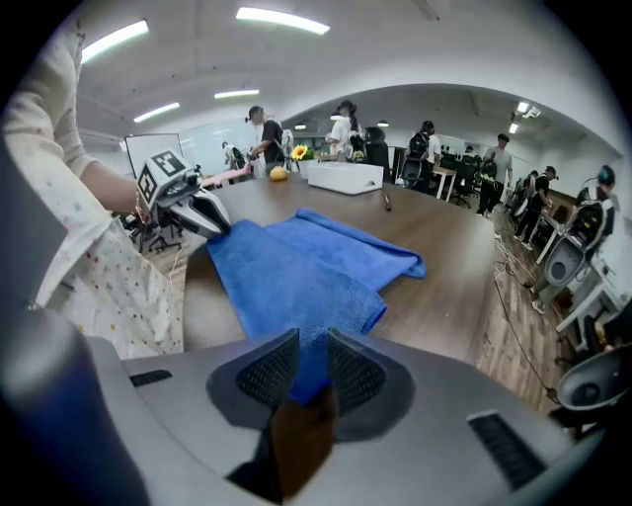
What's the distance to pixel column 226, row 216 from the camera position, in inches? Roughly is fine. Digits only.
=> 10
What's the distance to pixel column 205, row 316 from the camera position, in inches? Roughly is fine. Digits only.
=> 6
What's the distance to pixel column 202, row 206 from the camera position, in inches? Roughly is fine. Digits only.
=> 10
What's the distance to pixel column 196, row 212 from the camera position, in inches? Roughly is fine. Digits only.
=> 8
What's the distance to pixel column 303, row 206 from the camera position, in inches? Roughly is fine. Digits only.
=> 16
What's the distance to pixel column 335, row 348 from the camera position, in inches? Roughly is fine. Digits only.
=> 4
